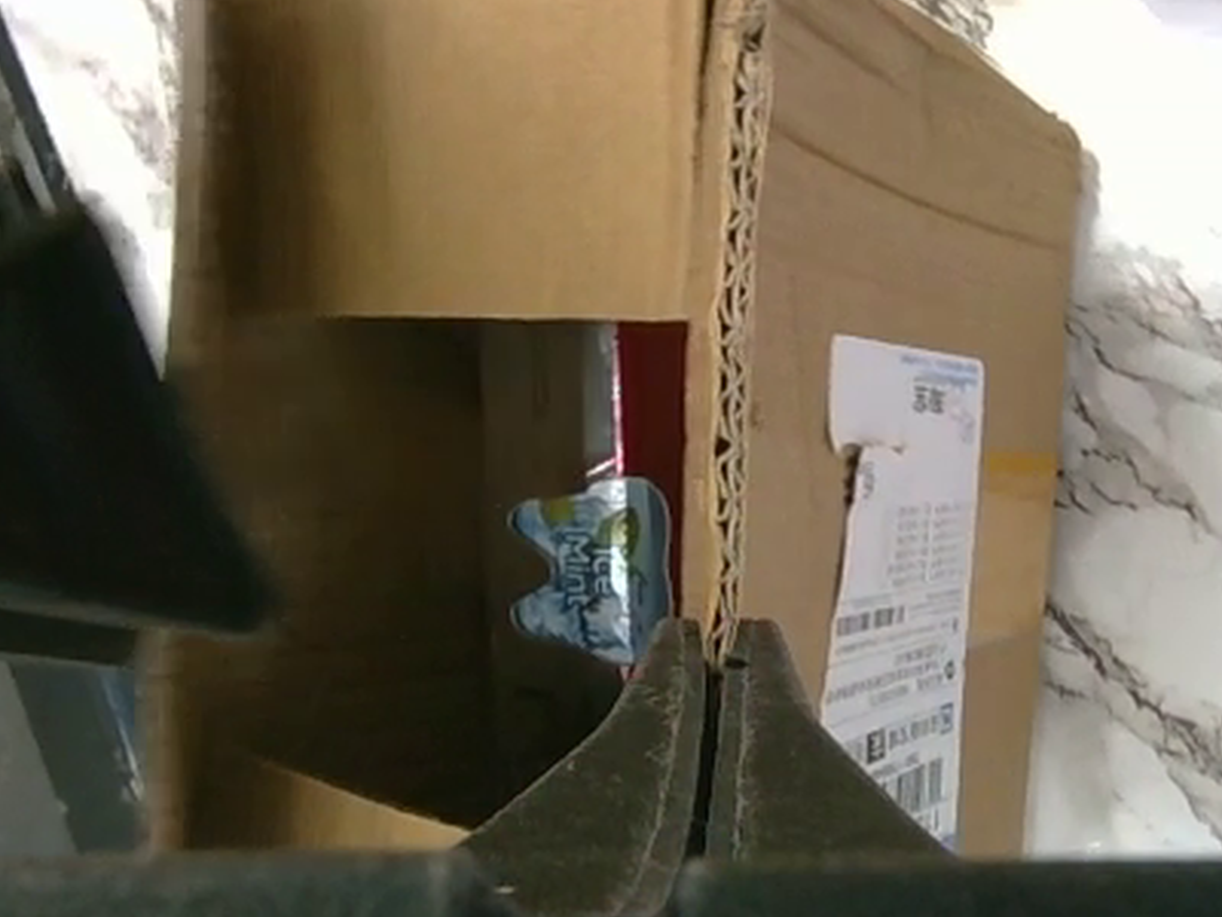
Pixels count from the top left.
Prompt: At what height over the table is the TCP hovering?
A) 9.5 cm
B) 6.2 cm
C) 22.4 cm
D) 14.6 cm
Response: C

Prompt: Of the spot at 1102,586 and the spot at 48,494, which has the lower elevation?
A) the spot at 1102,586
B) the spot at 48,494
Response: A

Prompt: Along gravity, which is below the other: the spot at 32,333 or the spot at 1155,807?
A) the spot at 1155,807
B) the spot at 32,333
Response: A

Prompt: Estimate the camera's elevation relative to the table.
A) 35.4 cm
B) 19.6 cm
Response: A

